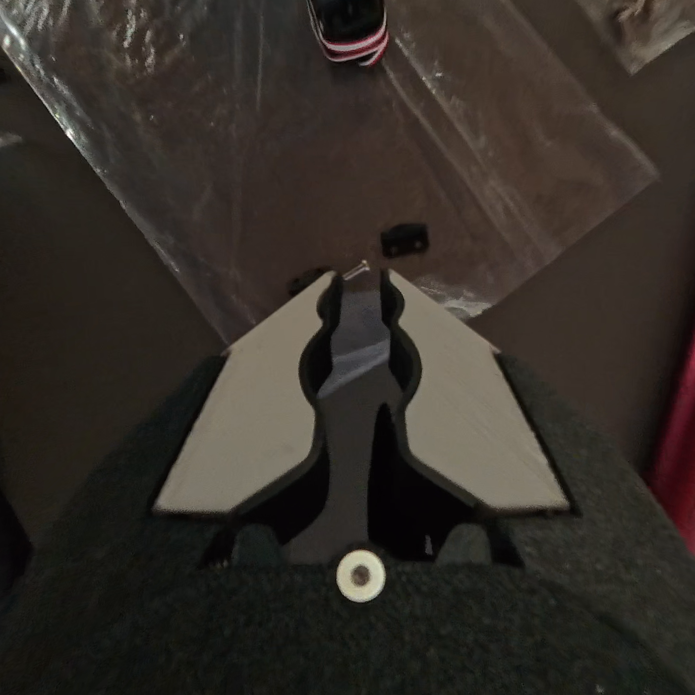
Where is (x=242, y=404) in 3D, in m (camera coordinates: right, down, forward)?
(-0.021, 0.011, 0.084)

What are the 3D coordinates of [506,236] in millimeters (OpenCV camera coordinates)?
(63, -44, 153)

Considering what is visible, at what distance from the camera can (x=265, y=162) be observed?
0.552ft

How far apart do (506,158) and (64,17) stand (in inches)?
8.12

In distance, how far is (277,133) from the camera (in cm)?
16.6

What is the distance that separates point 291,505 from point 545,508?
0.136ft

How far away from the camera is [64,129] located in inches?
7.22

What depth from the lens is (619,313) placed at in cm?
14.8

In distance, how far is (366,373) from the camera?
0.168 m

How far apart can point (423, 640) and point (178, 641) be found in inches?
1.09

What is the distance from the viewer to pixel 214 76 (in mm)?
169

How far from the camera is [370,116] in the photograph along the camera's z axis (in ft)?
0.521

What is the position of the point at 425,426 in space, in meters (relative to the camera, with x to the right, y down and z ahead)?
(0.015, 0.014, 0.078)

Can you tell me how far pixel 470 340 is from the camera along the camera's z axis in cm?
9.8

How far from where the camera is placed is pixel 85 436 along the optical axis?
19.4 centimetres

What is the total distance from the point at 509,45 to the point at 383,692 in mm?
194
